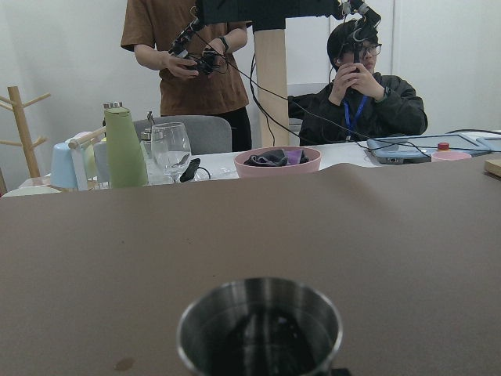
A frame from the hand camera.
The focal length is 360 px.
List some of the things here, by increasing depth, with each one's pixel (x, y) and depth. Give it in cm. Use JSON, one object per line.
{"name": "green bottle", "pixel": [126, 161], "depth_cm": 68.6}
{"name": "clear wine glass", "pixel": [171, 147], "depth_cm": 69.9}
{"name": "wooden rack", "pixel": [74, 144], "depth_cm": 73.7}
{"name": "pink bowl", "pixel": [243, 171], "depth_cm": 75.7}
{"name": "light blue cup", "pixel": [63, 172], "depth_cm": 76.3}
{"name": "pink container", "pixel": [438, 156], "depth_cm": 78.0}
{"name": "dark cloth", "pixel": [277, 157], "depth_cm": 80.4}
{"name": "wooden rack", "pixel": [14, 104], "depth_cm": 94.8}
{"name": "blue plastic case", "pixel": [399, 150], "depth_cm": 105.4}
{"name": "gray chair", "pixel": [207, 135], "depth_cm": 135.2}

